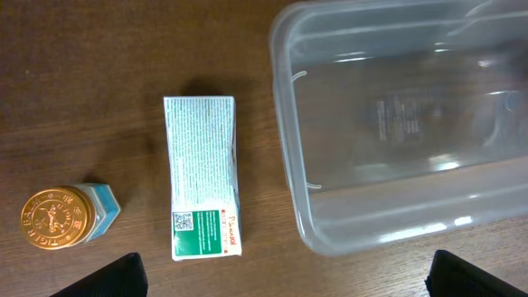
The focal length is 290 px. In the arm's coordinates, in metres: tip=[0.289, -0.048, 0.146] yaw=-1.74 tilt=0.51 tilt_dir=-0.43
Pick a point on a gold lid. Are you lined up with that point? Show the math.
Gold lid: pixel (55, 217)
Going straight down, the gripper lands at: (262, 209)
Error right in the image ~ -0.131 m
Error up in the image ~ 0.001 m
Image right, in the arm's axes = (cos(yaw), sin(yaw)) = (cos(-1.74), sin(-1.74)) = (-0.168, -0.986)
Image up, in the arm's axes = (-sin(yaw), cos(yaw)) = (0.986, -0.168)
Move = error right * image right + error up * image up = -0.131 * (-0.168, -0.986) + 0.001 * (0.986, -0.168) = (0.023, 0.129) m
Goal = tip + move = (0.289, -0.048) + (0.023, 0.129) = (0.312, 0.081) m
Length of the move = sqrt(0.023**2 + 0.129**2) = 0.131 m
Lined up (within 0.02 m)? 0.131 >= 0.02, so no
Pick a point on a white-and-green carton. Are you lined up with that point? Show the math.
White-and-green carton: pixel (200, 117)
Going straight down, the gripper lands at: (262, 209)
Error right in the image ~ -0.048 m
Error up in the image ~ 0.071 m
Image right, in the arm's axes = (cos(yaw), sin(yaw)) = (cos(-1.74), sin(-1.74)) = (-0.168, -0.986)
Image up, in the arm's axes = (-sin(yaw), cos(yaw)) = (0.986, -0.168)
Move = error right * image right + error up * image up = -0.048 * (-0.168, -0.986) + 0.071 * (0.986, -0.168) = (0.078, 0.035) m
Goal = tip + move = (0.289, -0.048) + (0.078, 0.035) = (0.367, -0.013) m
Length of the move = sqrt(0.078**2 + 0.035**2) = 0.085 m
Lined up (within 0.02 m)? 0.085 >= 0.02, so no
